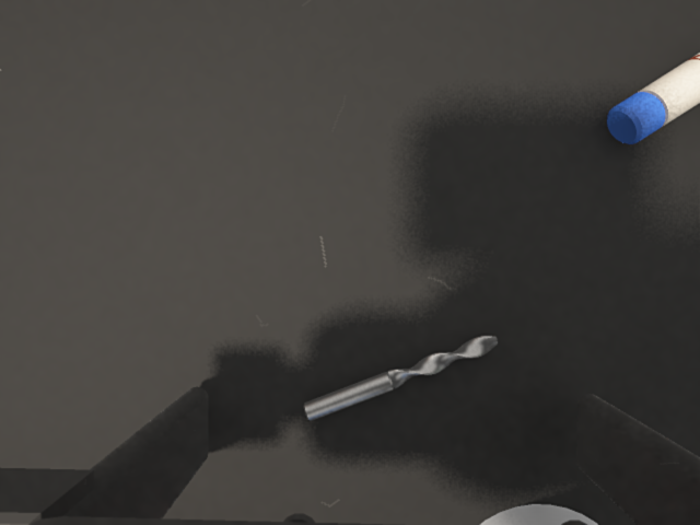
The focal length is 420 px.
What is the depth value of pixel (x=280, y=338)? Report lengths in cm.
13.0 centimetres from the camera.
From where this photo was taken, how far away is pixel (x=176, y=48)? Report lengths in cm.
Approximately 13.0 centimetres.
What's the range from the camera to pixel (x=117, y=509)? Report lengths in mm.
I'd estimate 77 millimetres.
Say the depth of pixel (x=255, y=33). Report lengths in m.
Close to 0.129 metres.
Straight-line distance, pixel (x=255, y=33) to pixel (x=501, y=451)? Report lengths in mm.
148 millimetres or so.
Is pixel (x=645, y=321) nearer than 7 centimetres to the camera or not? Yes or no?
no
